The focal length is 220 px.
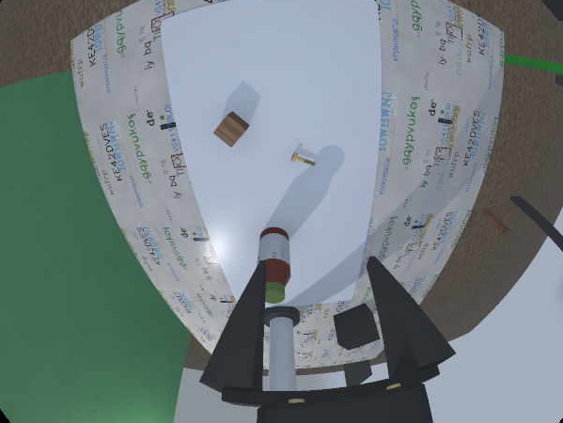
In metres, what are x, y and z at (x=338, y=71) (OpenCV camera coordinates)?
(0.066, -0.160, 0.209)

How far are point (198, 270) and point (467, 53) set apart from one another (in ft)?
1.96

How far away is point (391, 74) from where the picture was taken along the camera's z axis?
207mm

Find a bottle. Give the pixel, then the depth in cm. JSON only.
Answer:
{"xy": [275, 262], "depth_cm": 27.2}

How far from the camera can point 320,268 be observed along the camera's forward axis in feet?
1.28

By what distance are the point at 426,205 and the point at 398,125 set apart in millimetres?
157

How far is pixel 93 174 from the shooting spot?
0.44 meters

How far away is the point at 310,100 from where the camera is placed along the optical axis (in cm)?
22.9

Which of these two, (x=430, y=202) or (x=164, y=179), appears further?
(x=430, y=202)

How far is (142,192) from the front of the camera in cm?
29.9

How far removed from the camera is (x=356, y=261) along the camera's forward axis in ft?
1.25

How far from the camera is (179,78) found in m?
0.21

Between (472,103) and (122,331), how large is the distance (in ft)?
3.29

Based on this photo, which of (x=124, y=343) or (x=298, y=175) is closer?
(x=298, y=175)

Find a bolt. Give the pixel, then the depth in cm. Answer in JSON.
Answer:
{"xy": [301, 159], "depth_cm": 26.3}

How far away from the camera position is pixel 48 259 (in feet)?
0.90

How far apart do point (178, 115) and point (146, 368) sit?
0.84 metres

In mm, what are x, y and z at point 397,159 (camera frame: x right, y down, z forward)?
(164, -73, 272)

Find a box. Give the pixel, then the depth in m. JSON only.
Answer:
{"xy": [355, 327], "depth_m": 0.439}

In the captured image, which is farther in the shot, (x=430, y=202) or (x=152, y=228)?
(x=152, y=228)

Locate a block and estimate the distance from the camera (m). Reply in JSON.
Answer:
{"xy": [231, 129], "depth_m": 0.223}
